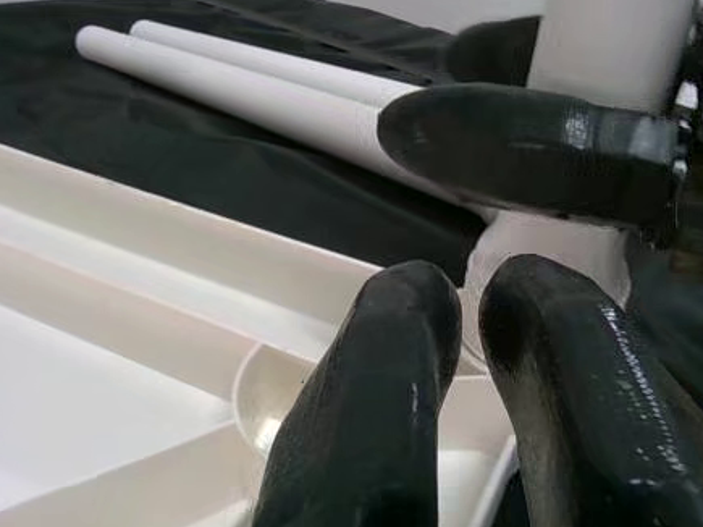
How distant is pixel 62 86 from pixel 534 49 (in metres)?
0.339

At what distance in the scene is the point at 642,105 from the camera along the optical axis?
15.1cm

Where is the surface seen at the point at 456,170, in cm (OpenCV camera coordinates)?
(2.4, -2.1, 14.4)

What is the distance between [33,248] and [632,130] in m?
0.246

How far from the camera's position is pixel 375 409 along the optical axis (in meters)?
0.063

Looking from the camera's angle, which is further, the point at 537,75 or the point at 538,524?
the point at 537,75

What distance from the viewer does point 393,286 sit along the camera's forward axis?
8.9 cm

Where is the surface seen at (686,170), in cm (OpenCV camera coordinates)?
(7.4, -2.1, 13.5)

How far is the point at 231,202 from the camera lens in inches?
12.70

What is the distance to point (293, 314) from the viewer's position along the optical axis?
259 mm

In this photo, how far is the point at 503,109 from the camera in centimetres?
13.8

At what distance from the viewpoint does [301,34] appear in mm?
563

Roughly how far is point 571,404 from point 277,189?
287mm

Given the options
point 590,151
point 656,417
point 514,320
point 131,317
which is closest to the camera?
point 656,417

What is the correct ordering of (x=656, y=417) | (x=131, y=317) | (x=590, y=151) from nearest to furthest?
(x=656, y=417) < (x=590, y=151) < (x=131, y=317)

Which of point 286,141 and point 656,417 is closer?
point 656,417

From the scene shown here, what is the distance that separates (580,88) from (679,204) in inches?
1.55

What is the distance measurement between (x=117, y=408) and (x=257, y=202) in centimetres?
13.6

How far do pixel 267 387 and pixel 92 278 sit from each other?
0.283 ft

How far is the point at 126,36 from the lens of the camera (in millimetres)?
459

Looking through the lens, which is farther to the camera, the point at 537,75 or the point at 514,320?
the point at 537,75

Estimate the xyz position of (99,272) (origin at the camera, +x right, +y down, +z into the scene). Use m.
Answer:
(-0.104, 0.003, 0.277)

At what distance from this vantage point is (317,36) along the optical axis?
0.564 metres
